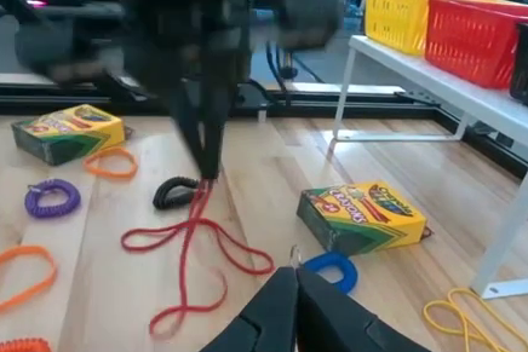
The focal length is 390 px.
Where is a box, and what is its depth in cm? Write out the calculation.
Location: (361, 219)
Edge pixels: (307, 225), (417, 210)
Size in the image = √((417 - 307)² + (225 - 210)²) = 111 px
Actual size ≈ 10.5 cm
Distance = focal length · actual size / size in the image = 390 · 10.5 / 111 = 36.9 cm
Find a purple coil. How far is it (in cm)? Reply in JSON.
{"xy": [57, 211], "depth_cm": 34.8}
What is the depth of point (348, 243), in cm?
33.8
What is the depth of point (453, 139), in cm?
60.2
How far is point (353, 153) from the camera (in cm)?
52.9
